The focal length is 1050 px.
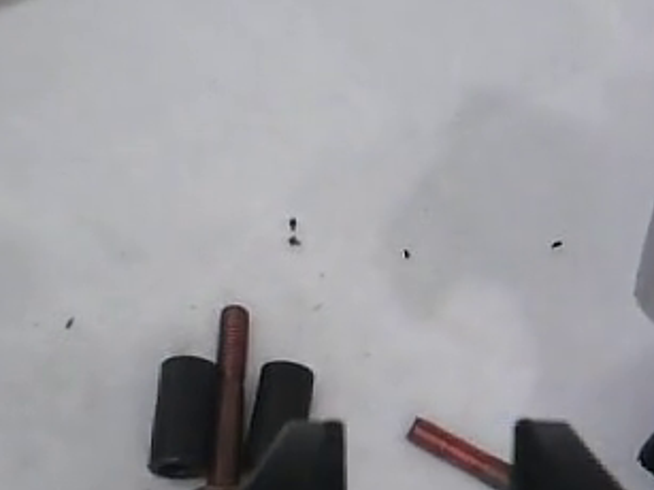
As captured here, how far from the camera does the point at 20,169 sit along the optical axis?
364 millimetres

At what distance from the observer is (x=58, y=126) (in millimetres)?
376

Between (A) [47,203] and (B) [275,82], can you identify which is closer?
(A) [47,203]

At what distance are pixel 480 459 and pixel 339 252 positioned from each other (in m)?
0.088

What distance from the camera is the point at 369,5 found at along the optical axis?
0.438m

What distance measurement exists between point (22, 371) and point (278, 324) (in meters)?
0.081

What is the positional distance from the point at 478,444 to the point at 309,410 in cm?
6.0

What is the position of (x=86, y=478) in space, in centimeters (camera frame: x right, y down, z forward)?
(-7.0, 6.9, 32.1)

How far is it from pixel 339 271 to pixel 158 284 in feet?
0.206

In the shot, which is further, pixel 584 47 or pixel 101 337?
pixel 584 47

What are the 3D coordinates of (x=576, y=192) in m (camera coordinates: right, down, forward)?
(0.100, -0.021, 0.416)

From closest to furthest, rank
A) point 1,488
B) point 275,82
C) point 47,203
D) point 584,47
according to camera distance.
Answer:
point 1,488 → point 47,203 → point 275,82 → point 584,47

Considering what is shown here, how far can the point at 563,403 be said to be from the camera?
368 mm

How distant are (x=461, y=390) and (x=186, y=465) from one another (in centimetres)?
9.9

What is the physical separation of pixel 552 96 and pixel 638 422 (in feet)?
0.473

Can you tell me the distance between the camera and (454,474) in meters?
0.347

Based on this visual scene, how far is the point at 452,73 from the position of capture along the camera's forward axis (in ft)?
1.414

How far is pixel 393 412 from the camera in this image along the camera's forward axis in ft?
1.156

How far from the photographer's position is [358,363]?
1.176ft

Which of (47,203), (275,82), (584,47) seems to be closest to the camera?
(47,203)

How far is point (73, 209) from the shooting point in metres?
0.361

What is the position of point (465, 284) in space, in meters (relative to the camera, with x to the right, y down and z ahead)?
(0.051, 0.015, 0.383)

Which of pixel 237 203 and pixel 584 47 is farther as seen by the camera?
pixel 584 47
